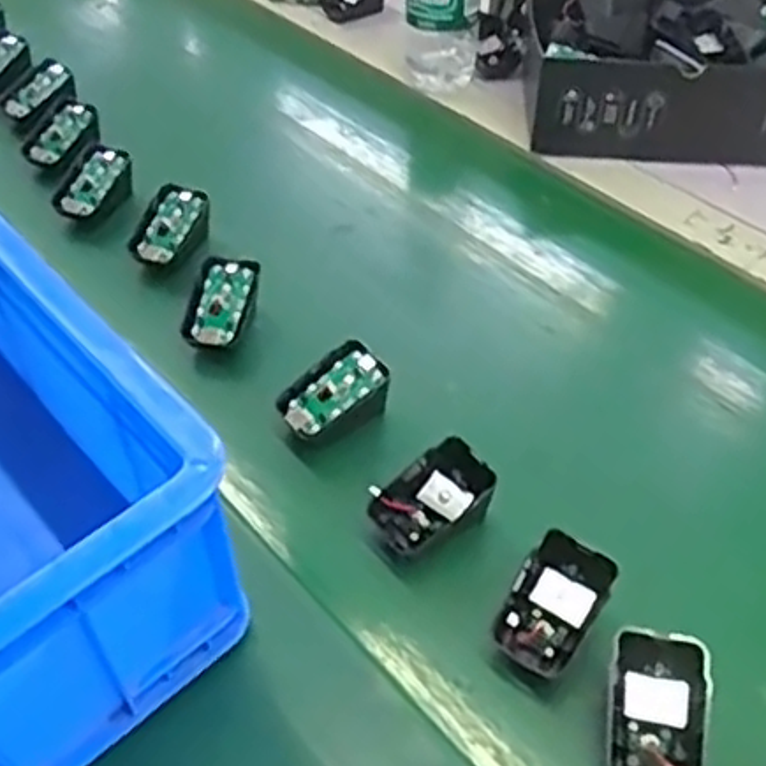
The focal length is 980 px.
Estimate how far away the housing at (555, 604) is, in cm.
50.4
